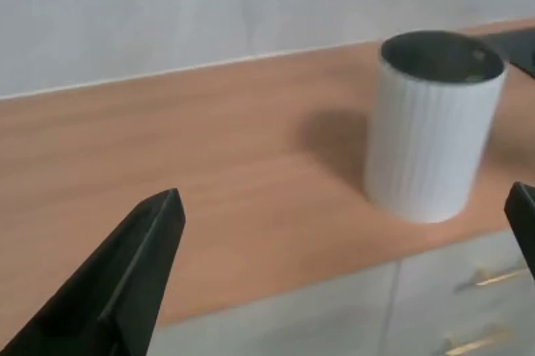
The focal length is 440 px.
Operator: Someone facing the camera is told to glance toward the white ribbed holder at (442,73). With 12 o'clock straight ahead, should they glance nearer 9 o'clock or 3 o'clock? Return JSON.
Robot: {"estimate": "9 o'clock"}
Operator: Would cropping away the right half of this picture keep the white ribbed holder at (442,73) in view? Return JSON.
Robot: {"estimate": "no"}
